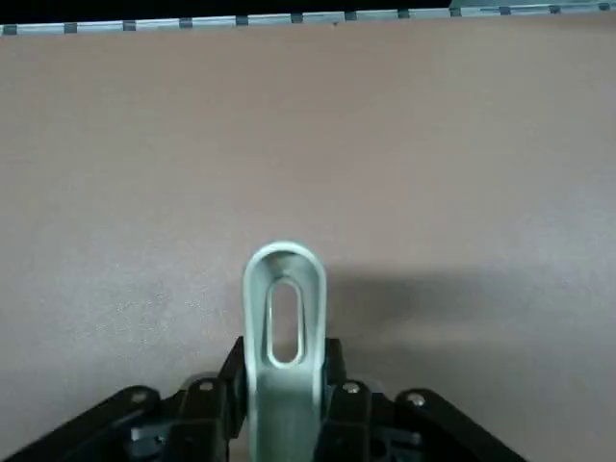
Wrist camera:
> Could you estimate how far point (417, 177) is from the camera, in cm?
~25.3 cm
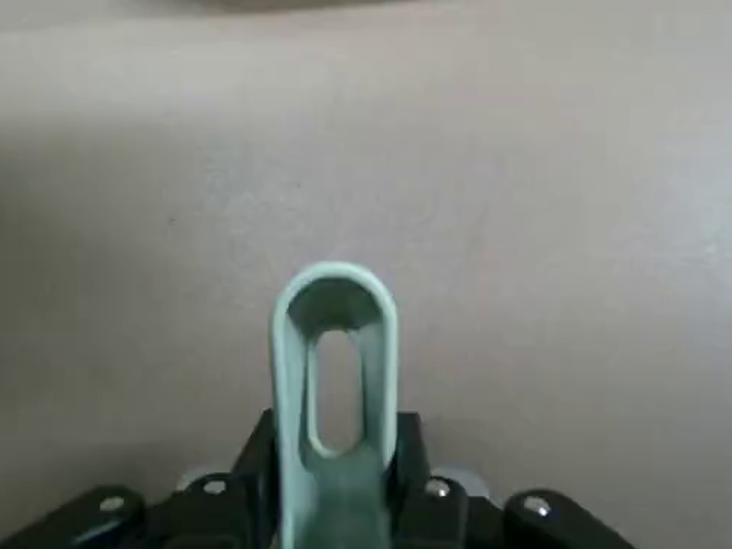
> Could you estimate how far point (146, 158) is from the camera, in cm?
~26.1 cm
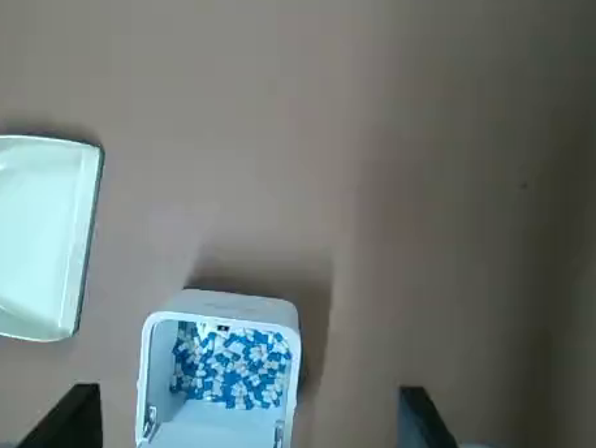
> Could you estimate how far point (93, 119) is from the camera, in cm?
~56.3 cm
